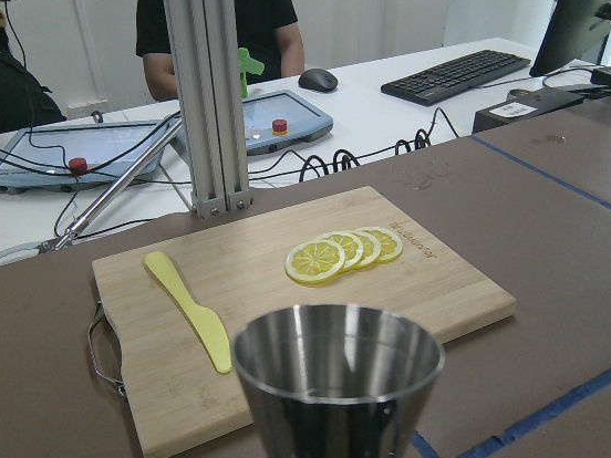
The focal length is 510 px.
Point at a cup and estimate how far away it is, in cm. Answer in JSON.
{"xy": [338, 377], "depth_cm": 15.1}
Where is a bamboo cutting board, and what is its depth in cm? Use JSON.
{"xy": [185, 404], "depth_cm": 36.9}
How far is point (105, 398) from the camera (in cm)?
39.6
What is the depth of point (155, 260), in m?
0.50
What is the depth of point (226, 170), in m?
0.58
